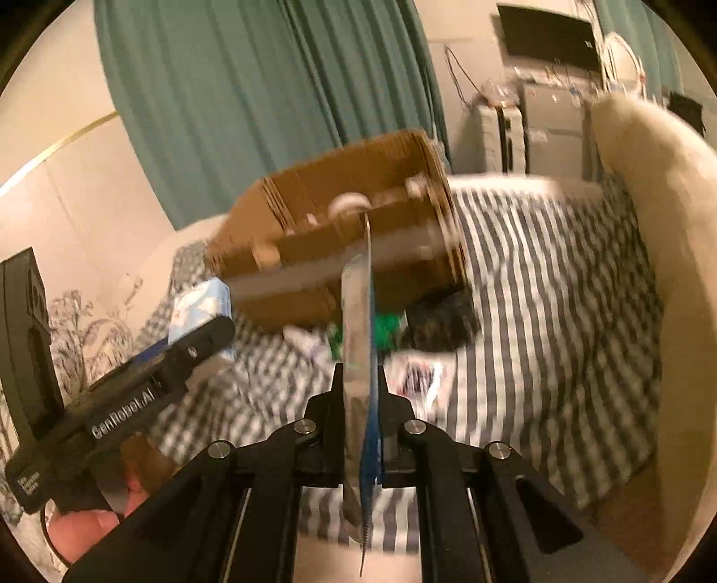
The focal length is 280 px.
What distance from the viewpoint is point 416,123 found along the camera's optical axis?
158.8cm

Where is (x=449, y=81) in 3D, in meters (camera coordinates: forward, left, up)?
(1.354, -0.624, 1.478)

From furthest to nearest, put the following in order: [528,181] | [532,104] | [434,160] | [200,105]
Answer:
1. [532,104]
2. [200,105]
3. [528,181]
4. [434,160]

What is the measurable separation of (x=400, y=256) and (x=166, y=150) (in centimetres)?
107.1

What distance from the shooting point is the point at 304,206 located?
0.442 meters

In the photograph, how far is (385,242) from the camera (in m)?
0.241

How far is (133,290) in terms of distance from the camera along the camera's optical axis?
61.7 cm

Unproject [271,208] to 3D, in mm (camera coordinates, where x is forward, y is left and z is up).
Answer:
(425, 142, 153)

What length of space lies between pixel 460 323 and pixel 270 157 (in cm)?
135.5

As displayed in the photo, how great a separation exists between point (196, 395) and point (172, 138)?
1051 mm

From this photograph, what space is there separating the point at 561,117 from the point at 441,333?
169.9cm

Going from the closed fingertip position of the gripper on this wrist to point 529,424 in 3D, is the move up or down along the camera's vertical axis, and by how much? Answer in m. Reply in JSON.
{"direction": "down", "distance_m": 0.066}

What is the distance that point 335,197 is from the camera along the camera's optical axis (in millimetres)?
429

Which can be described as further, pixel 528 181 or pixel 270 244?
pixel 528 181

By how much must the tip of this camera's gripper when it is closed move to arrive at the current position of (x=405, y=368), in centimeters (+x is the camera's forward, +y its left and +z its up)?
(13.5, -4.6, -3.0)

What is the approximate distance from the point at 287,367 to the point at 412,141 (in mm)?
363

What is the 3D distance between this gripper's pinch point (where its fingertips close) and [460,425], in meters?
0.141

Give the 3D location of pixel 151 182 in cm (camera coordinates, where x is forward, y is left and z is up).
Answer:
(71.3, 73.2, 41.9)

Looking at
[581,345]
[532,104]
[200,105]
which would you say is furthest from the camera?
[532,104]

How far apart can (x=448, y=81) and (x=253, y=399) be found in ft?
6.738

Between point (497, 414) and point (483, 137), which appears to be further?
point (483, 137)

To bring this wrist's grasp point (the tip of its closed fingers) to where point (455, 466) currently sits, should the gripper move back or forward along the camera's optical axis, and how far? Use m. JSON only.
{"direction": "back", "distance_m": 0.072}

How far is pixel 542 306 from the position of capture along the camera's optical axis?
25.1 centimetres

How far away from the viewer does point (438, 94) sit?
1421 millimetres

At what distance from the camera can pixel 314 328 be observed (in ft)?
1.127

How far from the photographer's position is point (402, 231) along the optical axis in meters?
0.233

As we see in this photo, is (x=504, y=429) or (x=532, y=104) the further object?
(x=532, y=104)
